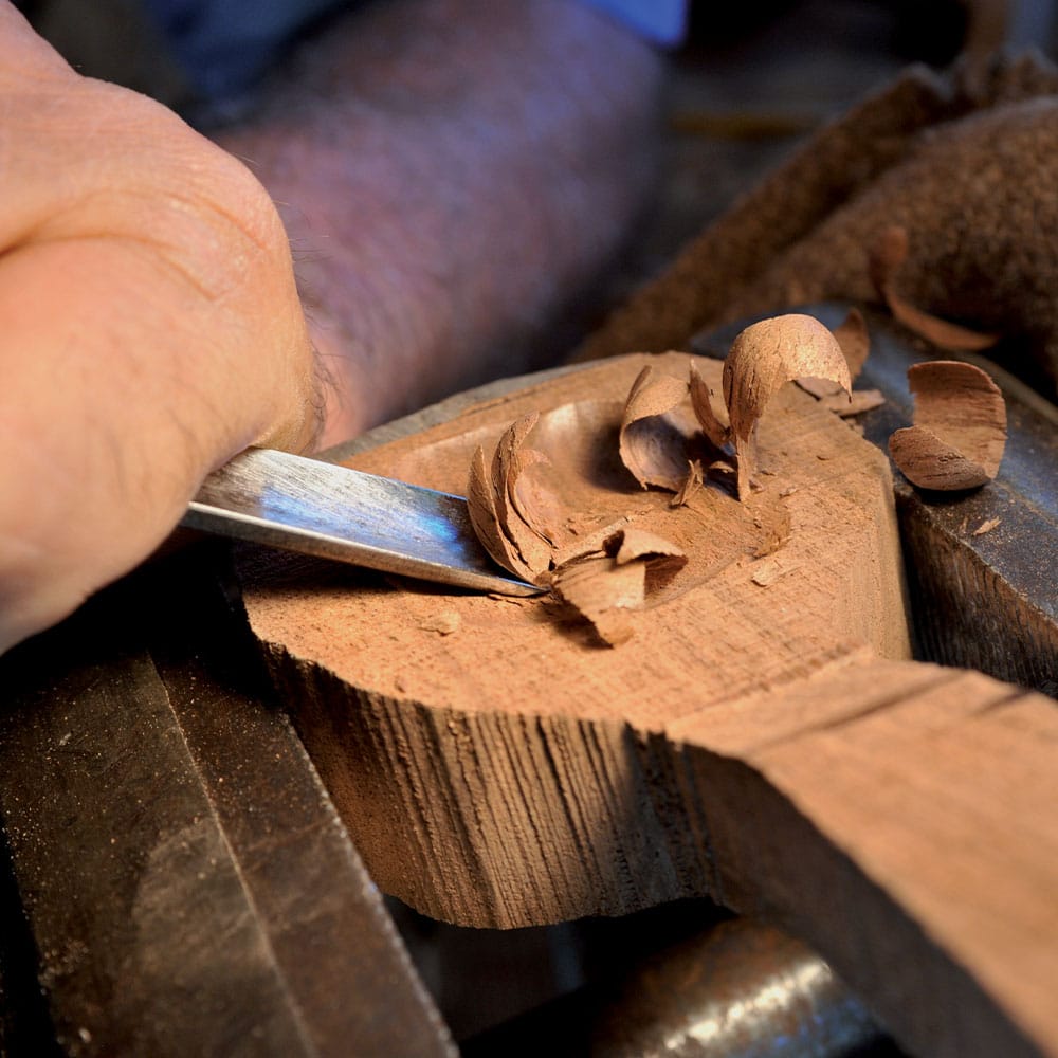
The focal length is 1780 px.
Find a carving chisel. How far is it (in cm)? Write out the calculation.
Pixel: (348, 518)
Opposite edges: (202, 484), (539, 588)
Size in the image = sqrt((539 - 202)**2 + (588 - 484)**2) = 353 px
Physical size ~ 5.6 cm
Distance = focal length * physical size / size in the image = 1780 * 5.6 / 353 = 28.2 cm
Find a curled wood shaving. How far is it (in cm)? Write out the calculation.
Pixel: (770, 372)
Opposite edges: (739, 497), (813, 317)
Size in the image = sqrt((813 - 739)**2 + (497 - 317)**2) = 195 px
Physical size ~ 3.2 cm
Distance = focal length * physical size / size in the image = 1780 * 3.2 / 195 = 29.2 cm
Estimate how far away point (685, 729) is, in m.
0.253
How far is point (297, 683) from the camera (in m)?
0.279
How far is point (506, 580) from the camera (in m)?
0.289
